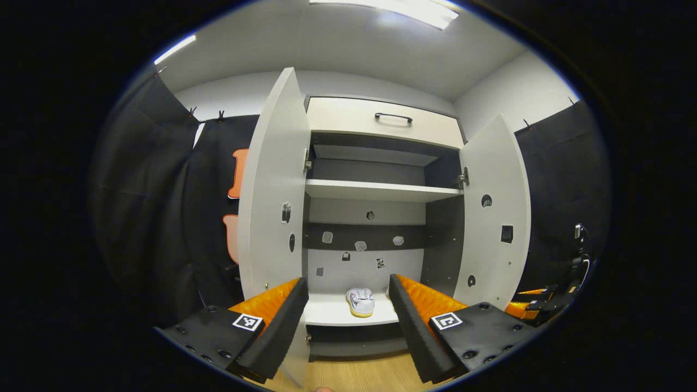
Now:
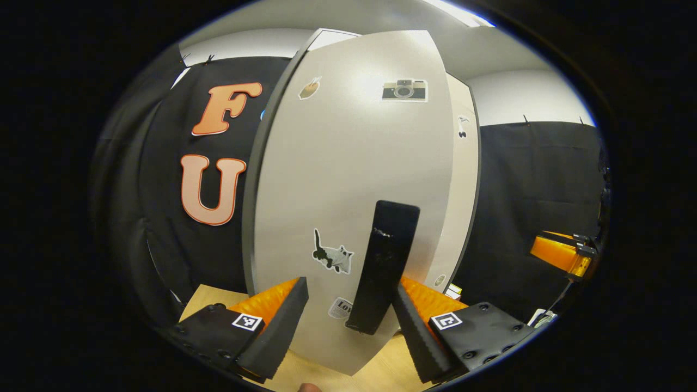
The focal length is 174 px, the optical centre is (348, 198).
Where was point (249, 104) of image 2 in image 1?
hidden
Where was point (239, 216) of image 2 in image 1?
hidden
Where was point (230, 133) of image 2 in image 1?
hidden
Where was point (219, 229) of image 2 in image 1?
hidden
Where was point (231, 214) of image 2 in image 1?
hidden
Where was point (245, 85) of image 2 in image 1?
hidden
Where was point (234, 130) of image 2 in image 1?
hidden
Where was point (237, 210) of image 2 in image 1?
hidden
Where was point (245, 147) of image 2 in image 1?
hidden
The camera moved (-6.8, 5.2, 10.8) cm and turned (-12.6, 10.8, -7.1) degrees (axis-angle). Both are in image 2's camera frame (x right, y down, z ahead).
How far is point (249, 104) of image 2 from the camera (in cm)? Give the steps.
In image 1: hidden, so can't triangulate
Depth by eye ≈ 53.3 cm
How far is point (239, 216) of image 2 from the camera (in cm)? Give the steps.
In image 1: hidden, so can't triangulate
Depth by eye ≈ 57.3 cm
